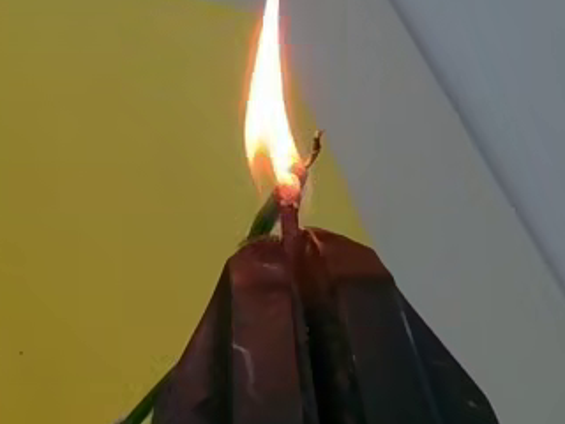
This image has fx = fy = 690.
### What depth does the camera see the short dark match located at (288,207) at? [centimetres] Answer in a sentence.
The depth of the short dark match located at (288,207) is 10.6 centimetres.

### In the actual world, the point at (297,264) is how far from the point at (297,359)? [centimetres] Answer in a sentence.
Going straight from the point at (297,264) to the point at (297,359) covers 2.3 centimetres.

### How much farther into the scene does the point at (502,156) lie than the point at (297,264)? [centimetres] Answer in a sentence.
Relative to the point at (297,264), the point at (502,156) is further back by 68.3 centimetres.

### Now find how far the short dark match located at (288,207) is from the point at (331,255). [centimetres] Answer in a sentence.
distance from the point at (331,255) to the short dark match located at (288,207) is roughly 2.2 centimetres

